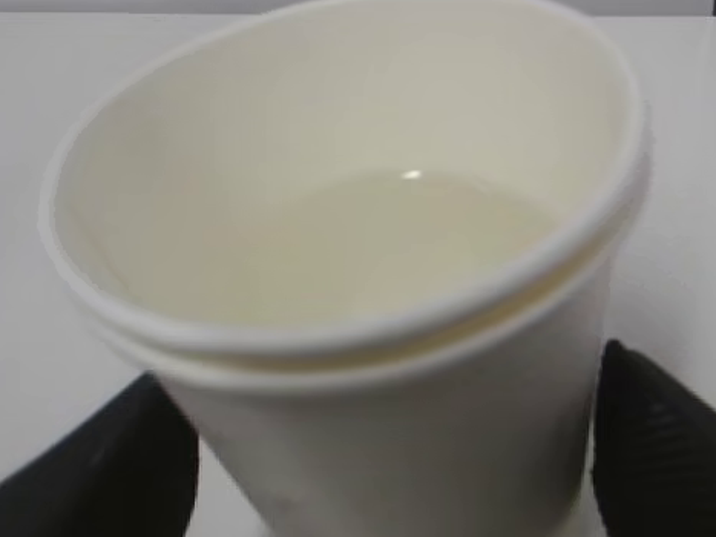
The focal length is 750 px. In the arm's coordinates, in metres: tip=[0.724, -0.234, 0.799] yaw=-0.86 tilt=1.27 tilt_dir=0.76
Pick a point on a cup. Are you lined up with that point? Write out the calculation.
Cup: at (370, 359)
Where the gripper would land if it went straight down: (417, 508)
Error right in the image: about 0.003 m
Error up in the image: about -0.027 m (as if seen from straight overhead; perspective puts the point's pixel above the landing spot)
Image right, in the arm's axes = (cos(yaw), sin(yaw)) = (cos(-0.86), sin(-0.86)) = (0.652, -0.758)
Image up, in the arm's axes = (-sin(yaw), cos(yaw)) = (0.758, 0.652)
Move = error right * image right + error up * image up = 0.003 * (0.652, -0.758) + (-0.027) * (0.758, 0.652) = (-0.019, -0.020) m
Goal = tip + move = (0.724, -0.234) + (-0.019, -0.020) = (0.705, -0.254) m
Length of the move = sqrt((-0.019)^2 + (-0.020)^2) = 0.028 m
Lined up (within 0.02 m)? 0.028 >= 0.02, so no
